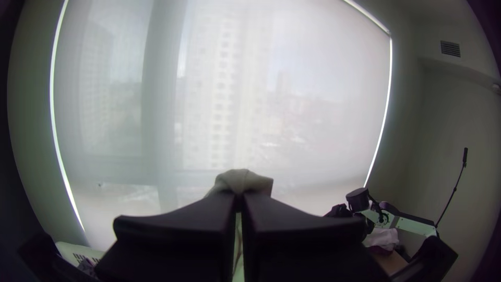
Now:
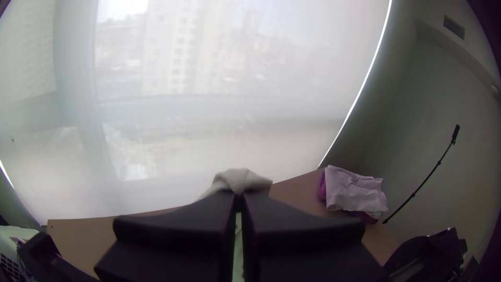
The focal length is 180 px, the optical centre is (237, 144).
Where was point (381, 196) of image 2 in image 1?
[393, 231]
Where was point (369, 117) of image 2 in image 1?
[391, 168]
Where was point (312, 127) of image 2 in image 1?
[339, 187]
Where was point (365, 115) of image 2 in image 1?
[386, 167]
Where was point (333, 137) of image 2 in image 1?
hidden
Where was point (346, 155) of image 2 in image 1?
hidden
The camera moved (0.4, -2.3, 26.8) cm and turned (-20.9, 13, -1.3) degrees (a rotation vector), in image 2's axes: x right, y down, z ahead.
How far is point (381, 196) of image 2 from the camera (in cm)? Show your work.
Match in image 1: (393, 231)
Lens distortion: too large to triangulate
Depth by eye ≈ 52.6 cm
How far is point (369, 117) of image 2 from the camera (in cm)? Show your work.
Match in image 1: (391, 168)
Lens distortion: too large to triangulate
Depth by eye ≈ 118.6 cm
